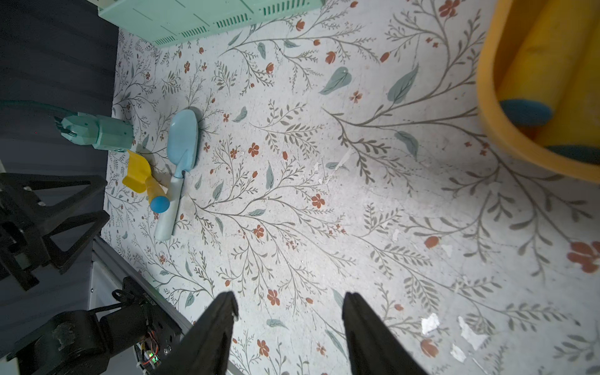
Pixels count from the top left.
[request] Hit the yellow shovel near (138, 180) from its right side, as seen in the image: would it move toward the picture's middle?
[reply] No.
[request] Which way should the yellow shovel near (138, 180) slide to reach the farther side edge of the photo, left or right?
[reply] Right.
